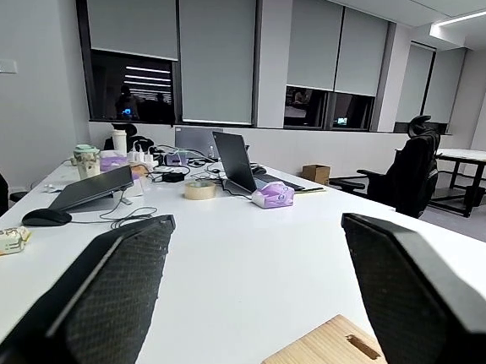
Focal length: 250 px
The depth of the tape roll located at x=199, y=190 exceeds that of the point at x=338, y=303 by 51.1 centimetres.
Measured in 3D, the distance from the laptop located at x=235, y=161 to the tape roll located at x=199, y=190 is 22.8 centimetres.
The scene depth at the laptop located at x=235, y=161 is 105.3 centimetres.
From the viewpoint of this photo, the point at x=223, y=216 is 74.3 centimetres away.
A string stretched from the point at x=223, y=216 to the point at x=320, y=318 would measure 43.8 centimetres.
